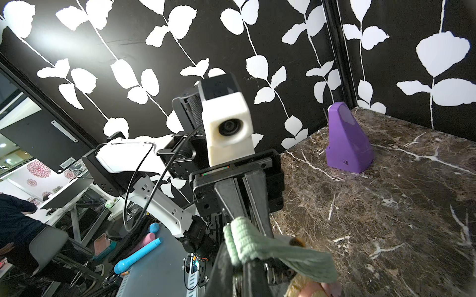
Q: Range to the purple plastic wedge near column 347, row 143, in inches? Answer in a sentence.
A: Seen from the camera, the purple plastic wedge near column 347, row 143 lies at a depth of 18.4 in.
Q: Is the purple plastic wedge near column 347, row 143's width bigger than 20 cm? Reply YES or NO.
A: NO
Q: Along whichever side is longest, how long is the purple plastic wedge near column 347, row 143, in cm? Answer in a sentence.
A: The physical length of the purple plastic wedge near column 347, row 143 comes to roughly 16.4 cm.
